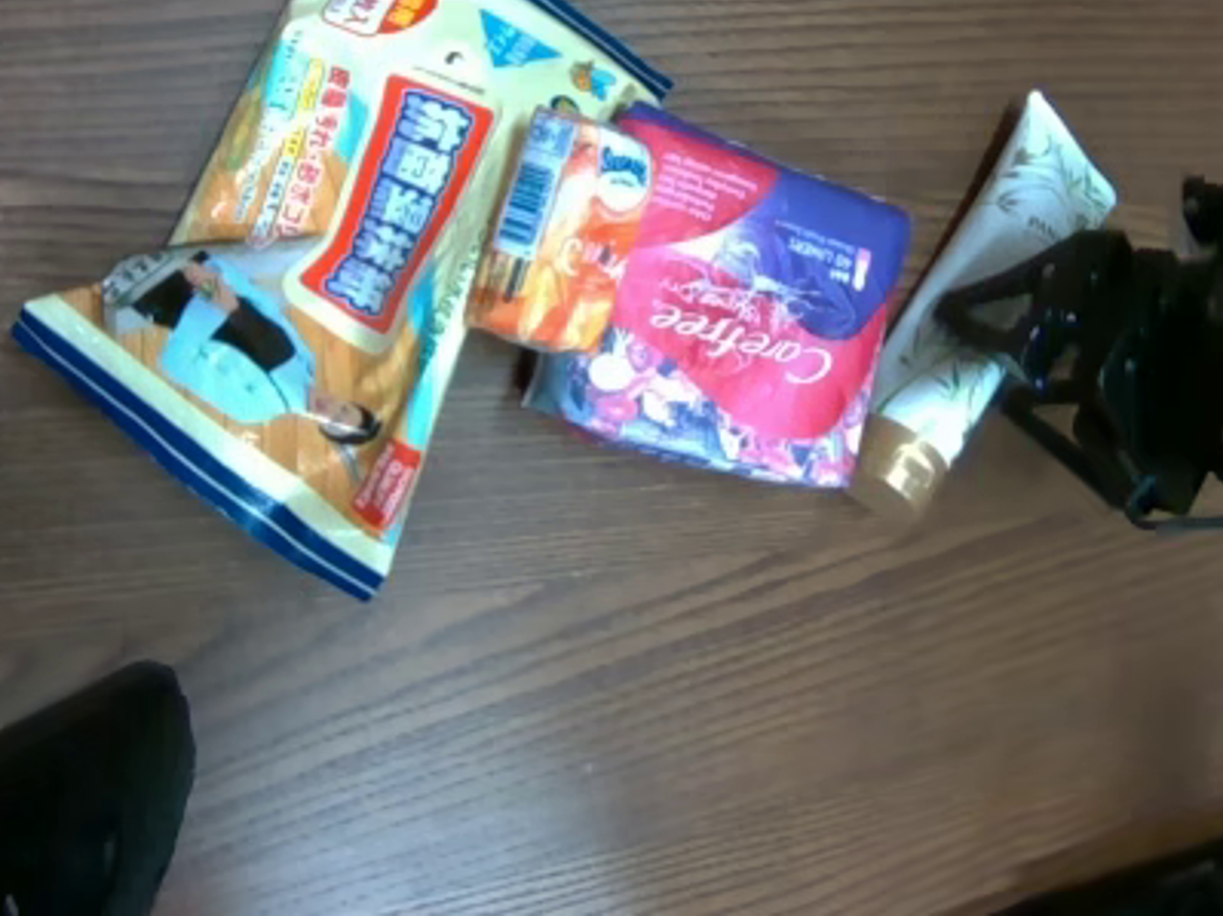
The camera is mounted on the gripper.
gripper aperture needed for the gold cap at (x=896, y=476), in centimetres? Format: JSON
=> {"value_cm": 3}
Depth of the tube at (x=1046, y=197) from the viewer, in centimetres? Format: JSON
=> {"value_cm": 47}
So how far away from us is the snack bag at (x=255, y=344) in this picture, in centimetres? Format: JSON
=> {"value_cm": 32}
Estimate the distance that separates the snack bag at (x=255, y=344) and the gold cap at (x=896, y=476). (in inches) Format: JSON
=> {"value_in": 10}
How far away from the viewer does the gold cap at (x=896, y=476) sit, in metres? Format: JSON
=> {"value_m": 0.42}
